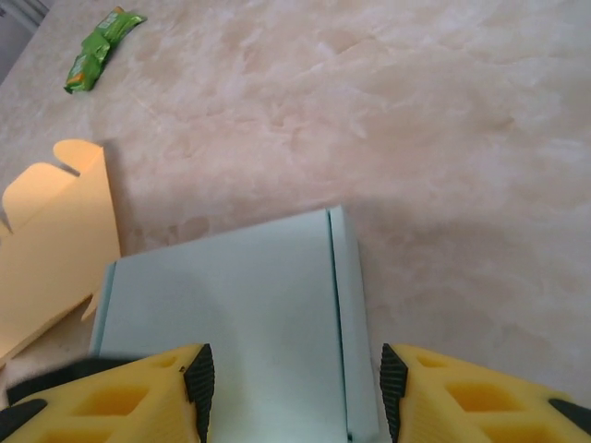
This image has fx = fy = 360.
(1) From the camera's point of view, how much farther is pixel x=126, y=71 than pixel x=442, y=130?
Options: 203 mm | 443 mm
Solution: 203 mm
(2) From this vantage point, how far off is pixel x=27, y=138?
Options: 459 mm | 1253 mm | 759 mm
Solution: 459 mm
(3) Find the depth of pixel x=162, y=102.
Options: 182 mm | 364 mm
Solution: 364 mm
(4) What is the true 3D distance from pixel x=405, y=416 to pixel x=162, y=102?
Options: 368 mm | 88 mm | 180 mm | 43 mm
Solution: 368 mm
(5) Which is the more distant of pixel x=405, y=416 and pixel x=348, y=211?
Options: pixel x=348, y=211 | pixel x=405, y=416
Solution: pixel x=348, y=211
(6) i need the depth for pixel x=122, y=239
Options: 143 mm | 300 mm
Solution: 300 mm
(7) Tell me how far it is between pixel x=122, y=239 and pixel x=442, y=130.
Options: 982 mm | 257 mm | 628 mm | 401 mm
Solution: 257 mm
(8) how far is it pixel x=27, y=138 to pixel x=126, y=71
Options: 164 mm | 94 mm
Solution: 164 mm
